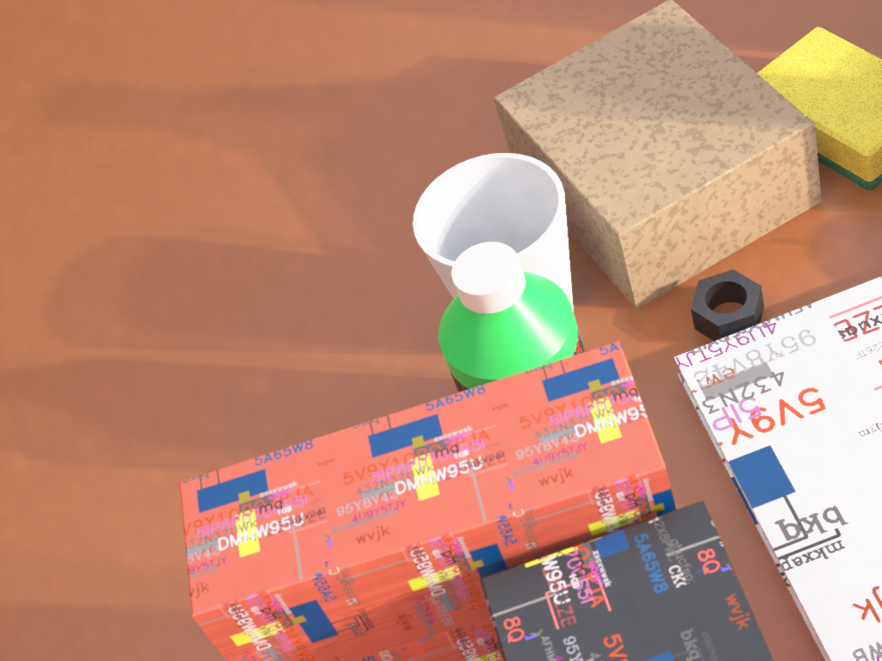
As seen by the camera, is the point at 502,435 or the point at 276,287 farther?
the point at 276,287

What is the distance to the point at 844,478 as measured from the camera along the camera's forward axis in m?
0.677

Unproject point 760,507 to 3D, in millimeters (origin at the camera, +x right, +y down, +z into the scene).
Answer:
(144, 80, 678)

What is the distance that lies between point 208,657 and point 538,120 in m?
0.327

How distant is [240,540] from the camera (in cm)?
49.5

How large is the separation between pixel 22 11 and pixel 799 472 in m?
0.698

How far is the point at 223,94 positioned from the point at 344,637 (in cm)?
55.3

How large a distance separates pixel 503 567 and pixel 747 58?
480 millimetres

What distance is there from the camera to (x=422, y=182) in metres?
0.886

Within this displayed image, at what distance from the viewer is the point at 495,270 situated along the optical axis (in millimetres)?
652

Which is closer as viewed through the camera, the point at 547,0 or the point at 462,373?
the point at 462,373

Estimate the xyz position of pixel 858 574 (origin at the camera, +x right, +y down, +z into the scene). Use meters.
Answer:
(0.179, 0.105, 0.646)

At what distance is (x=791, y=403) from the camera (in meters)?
0.709

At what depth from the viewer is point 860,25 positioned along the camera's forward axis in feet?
2.874

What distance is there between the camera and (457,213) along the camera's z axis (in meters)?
0.776

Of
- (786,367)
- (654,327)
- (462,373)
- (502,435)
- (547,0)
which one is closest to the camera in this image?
(502,435)

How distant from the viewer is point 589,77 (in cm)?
81.8
